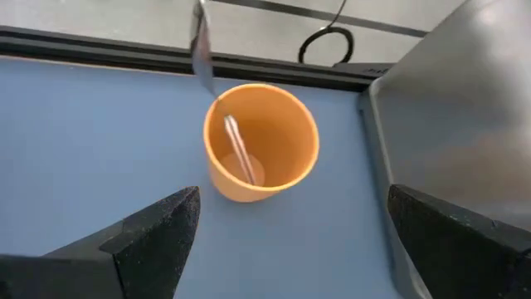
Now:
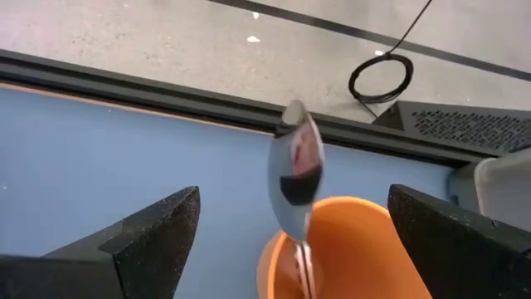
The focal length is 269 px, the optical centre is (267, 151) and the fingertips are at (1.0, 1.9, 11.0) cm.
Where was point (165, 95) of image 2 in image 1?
[124, 51]
